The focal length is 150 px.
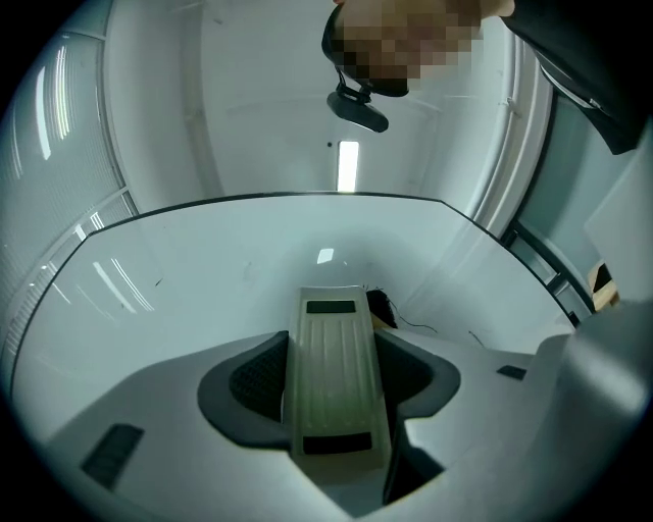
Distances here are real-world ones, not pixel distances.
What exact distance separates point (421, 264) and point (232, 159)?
1.788 meters

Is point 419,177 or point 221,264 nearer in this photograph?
point 221,264

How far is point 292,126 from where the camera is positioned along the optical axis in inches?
46.14

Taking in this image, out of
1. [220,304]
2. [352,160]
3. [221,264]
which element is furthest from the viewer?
[352,160]

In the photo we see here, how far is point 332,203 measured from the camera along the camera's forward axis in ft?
0.997

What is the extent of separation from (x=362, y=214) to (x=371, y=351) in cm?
24.7

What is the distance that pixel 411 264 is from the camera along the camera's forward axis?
0.632ft

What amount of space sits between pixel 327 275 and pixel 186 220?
273mm

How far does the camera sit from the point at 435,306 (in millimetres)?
147

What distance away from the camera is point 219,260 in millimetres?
160

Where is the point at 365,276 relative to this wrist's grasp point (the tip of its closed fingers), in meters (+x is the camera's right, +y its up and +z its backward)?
(0.035, 0.035, -0.058)

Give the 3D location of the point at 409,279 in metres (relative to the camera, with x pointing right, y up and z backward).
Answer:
(0.099, -0.024, -0.172)

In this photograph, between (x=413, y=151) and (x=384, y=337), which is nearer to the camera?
(x=384, y=337)

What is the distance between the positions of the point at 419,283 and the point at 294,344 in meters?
0.157

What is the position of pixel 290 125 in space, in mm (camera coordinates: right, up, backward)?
(-347, 1270, -1163)

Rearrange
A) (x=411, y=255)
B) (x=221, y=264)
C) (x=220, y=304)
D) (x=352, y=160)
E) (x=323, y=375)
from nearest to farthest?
(x=323, y=375)
(x=220, y=304)
(x=221, y=264)
(x=411, y=255)
(x=352, y=160)

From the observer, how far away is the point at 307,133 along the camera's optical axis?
4.045 feet

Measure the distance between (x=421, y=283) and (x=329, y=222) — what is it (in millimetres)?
163

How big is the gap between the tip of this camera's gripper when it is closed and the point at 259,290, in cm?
8.2

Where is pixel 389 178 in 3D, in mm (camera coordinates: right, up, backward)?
(748, 981, -1659)

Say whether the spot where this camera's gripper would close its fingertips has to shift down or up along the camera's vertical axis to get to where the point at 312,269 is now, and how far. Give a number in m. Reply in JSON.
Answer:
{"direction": "up", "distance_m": 0.043}

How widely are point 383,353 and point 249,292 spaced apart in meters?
0.123

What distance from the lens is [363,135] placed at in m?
1.314

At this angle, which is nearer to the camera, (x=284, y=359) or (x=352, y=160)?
(x=284, y=359)

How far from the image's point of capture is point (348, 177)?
1.533 metres

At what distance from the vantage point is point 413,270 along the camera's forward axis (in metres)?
0.184

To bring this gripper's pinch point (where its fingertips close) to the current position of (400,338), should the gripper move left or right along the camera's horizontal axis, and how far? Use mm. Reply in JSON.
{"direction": "right", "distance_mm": 31}
